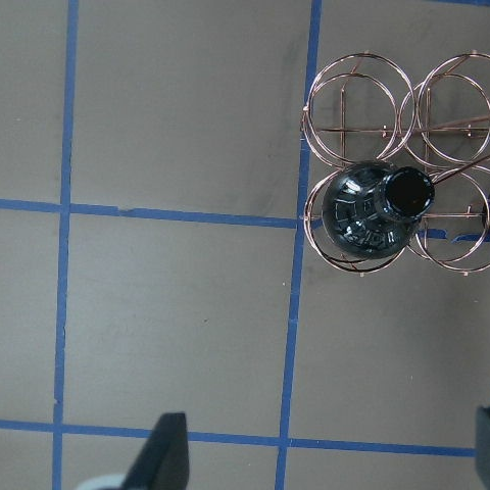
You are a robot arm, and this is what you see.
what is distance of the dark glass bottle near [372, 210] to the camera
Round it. 30 cm.
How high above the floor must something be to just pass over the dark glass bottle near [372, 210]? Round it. 25 cm.
